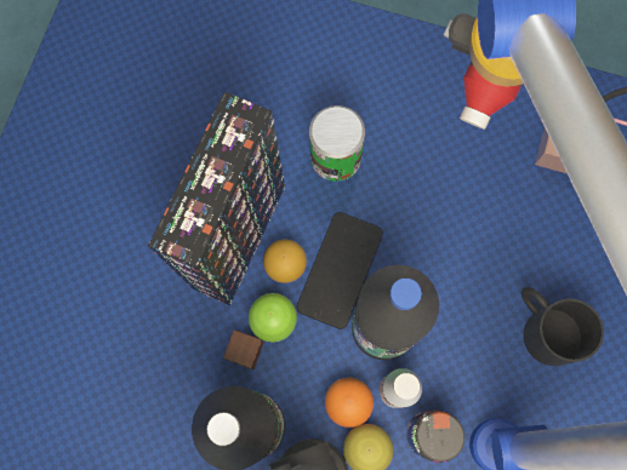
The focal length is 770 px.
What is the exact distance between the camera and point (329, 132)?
102.3cm

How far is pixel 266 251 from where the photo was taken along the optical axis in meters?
1.059

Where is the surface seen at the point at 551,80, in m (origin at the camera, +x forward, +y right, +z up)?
(0.528, 0.161, 0.104)

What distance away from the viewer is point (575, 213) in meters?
1.106

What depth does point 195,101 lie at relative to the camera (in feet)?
3.788

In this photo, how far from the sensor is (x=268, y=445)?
81.2 centimetres

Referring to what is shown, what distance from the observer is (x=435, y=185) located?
1.119 meters

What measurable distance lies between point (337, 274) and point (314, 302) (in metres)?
0.051

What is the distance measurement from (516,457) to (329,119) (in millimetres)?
479

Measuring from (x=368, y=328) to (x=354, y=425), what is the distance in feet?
0.726

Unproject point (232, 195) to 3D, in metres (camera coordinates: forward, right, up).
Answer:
(0.826, -0.087, 0.042)

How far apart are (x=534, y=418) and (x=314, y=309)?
328 millimetres

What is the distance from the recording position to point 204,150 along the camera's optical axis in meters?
0.831

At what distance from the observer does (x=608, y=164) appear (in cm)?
48.7

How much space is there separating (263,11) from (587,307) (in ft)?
2.092

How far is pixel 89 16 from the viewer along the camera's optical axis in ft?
3.903

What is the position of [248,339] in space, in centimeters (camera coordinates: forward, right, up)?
(103.2, -8.7, -14.0)
